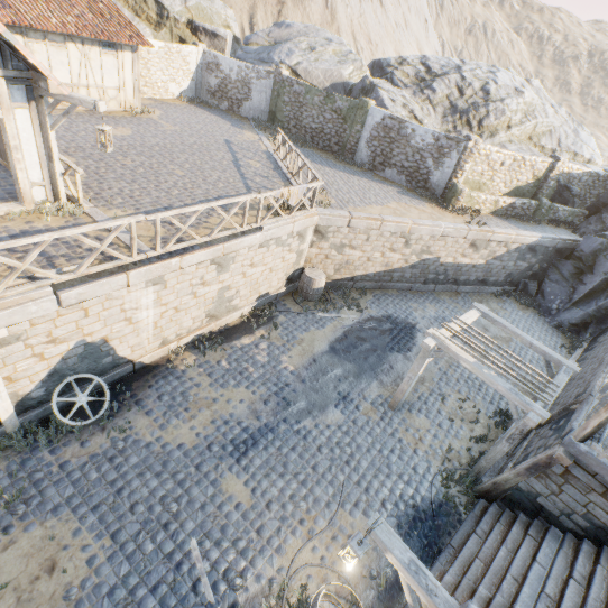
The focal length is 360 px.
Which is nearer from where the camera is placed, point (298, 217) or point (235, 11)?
point (298, 217)

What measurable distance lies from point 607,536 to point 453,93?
85.1 ft

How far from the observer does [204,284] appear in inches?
418

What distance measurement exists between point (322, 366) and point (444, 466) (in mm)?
4575

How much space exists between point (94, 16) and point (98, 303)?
16.0 m

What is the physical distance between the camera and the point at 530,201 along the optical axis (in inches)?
773

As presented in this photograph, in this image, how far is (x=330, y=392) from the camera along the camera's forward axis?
36.5 feet

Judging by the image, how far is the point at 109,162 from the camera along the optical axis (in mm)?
12980

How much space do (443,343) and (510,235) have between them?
11.1 m

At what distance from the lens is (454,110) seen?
23.6 metres

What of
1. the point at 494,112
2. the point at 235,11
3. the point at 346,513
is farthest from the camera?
the point at 235,11

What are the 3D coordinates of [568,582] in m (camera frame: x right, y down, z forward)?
(5.08, 5.37, 6.79)

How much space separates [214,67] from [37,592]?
2685 cm

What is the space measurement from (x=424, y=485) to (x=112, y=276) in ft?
30.3

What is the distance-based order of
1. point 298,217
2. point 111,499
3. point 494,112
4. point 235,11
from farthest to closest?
point 235,11
point 494,112
point 298,217
point 111,499

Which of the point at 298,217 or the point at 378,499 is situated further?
the point at 298,217

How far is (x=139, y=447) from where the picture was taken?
27.5 feet

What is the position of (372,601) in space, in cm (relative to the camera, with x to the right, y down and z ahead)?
(137, 592, 700)

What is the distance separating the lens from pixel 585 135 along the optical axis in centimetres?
2705

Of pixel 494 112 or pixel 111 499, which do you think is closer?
pixel 111 499

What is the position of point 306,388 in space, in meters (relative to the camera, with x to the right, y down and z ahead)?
(0.09, 2.62, 11.00)

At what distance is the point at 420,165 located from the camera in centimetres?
1895

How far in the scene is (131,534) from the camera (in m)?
6.98
